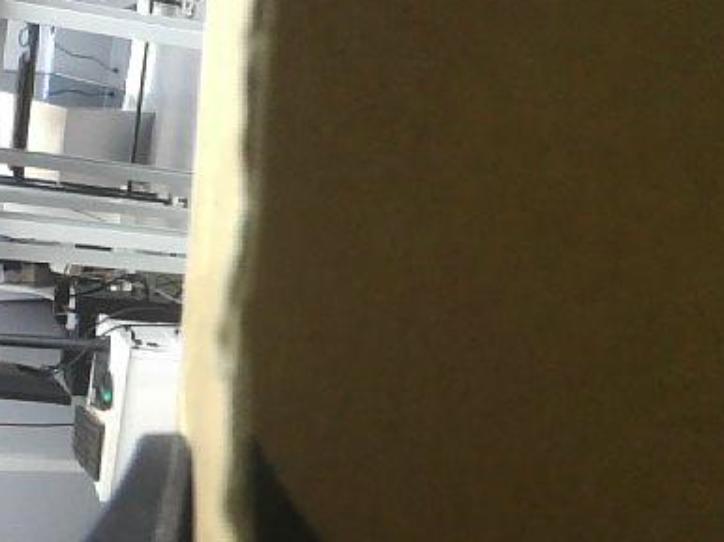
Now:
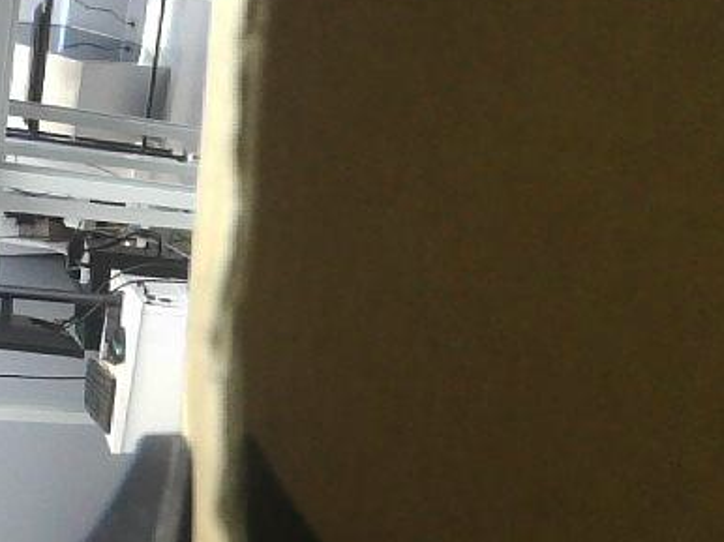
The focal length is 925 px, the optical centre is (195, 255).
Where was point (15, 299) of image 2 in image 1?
[2, 346]
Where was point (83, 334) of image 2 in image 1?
[70, 380]
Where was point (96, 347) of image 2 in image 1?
[84, 393]
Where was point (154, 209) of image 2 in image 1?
[140, 253]
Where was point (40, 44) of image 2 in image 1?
[24, 92]
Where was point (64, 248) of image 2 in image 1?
[51, 293]
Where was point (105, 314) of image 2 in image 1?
[93, 359]
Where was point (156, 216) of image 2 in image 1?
[142, 260]
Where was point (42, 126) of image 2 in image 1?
[27, 173]
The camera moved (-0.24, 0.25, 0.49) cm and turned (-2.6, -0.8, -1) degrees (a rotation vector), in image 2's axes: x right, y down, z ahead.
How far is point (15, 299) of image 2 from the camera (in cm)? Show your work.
In image 1: (2, 346)
Lens distortion: small
With the camera's turn undone = (2, 346) rotated by (2.6, 0.8, 1) degrees = (15, 300)
Parallax in y = 300 - 299 = 1 px, too small to triangulate
Depth by eye: about 268.1 cm
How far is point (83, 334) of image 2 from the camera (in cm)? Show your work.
In image 1: (70, 380)
Lens distortion: small
With the camera's turn undone = (70, 380) rotated by (2.6, 0.8, 1) degrees = (82, 335)
Parallax in x = 82 - 83 = -1 px, too small to triangulate
Depth by eye: about 274.5 cm
